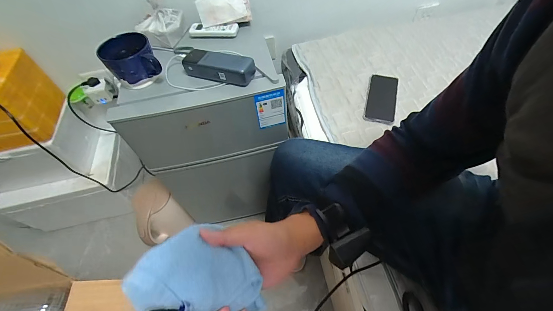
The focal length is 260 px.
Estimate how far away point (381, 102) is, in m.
0.696
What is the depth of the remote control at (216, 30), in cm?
67.7
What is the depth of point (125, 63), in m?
0.536
